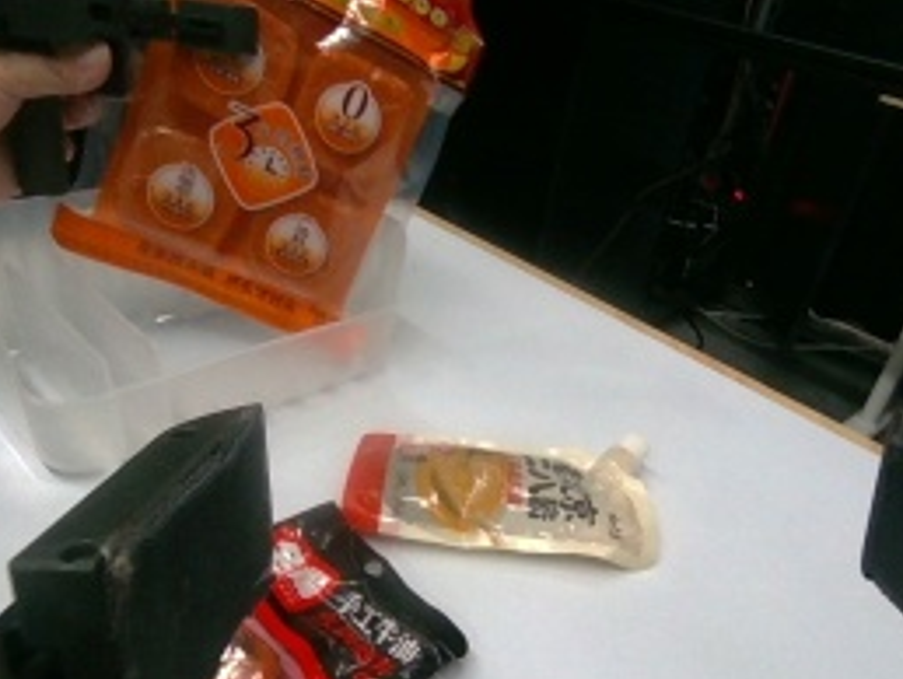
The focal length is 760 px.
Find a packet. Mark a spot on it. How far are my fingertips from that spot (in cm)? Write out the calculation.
Where the fingertips would meet: at (551, 459), depth ≈ 11.2 cm
Packet: at (460, 495), depth ≈ 38.7 cm
Ahead = object depth - fingertip depth = 38.7 - 11.2 = 27.5 cm
Right of the fingertips ≈ -2.5 cm
Down from the fingertips ≈ 3.4 cm
Straight-line distance = √(ahead² + right² + down²) = √(27.5² + (-2.5)² + 3.4²) = 27.8 cm
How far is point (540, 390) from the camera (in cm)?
51.4
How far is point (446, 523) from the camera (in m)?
0.374
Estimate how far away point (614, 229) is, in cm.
171.3
